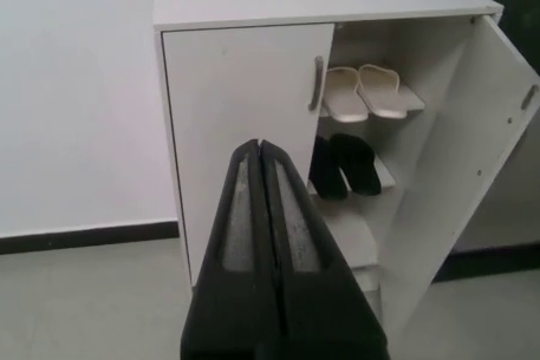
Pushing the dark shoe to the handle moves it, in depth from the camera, closer
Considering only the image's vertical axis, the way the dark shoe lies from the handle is down.
